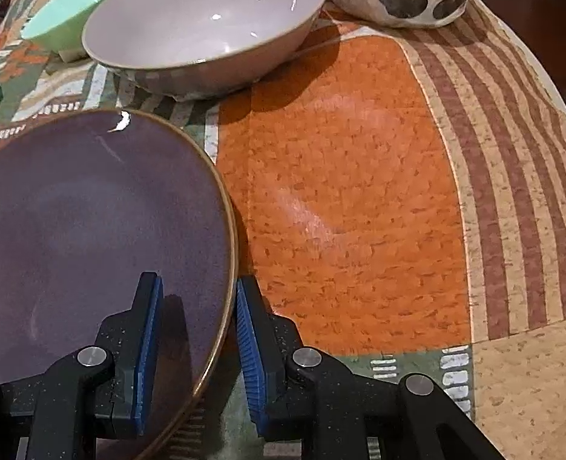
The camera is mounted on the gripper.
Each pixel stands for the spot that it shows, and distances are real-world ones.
Query: Work out how far point (x=211, y=239) is from point (x=382, y=206).
Result: 0.076 m.
Query: Work out how far point (x=290, y=46) is from point (x=178, y=181).
Result: 0.094 m.
Query: Work out how far point (x=482, y=46) is from point (x=391, y=259).
Result: 0.186 m.
Query: Work out which of point (x=290, y=46) and point (x=482, y=46) is closer to the camera.
Result: Point (x=290, y=46).
Query: what is distance of point (x=391, y=259) to the camera
Result: 0.151 m.
Query: What's the depth to point (x=178, y=181)?
Result: 0.144 m.
Query: Need depth of point (x=211, y=239) from the camera.
Result: 0.129 m.
Query: Looking at this photo, what's the depth of point (x=382, y=206)?
Result: 0.159 m.
